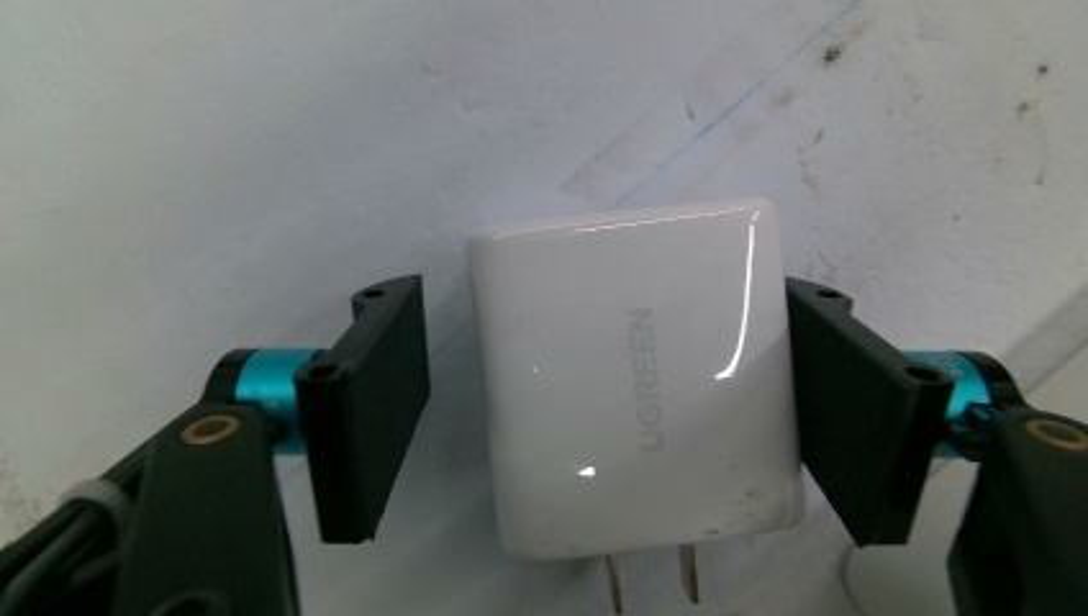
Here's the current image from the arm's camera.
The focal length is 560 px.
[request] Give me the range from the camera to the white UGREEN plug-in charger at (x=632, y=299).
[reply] about 8.0 centimetres
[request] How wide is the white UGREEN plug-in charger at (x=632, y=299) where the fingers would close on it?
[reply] about 4.1 centimetres
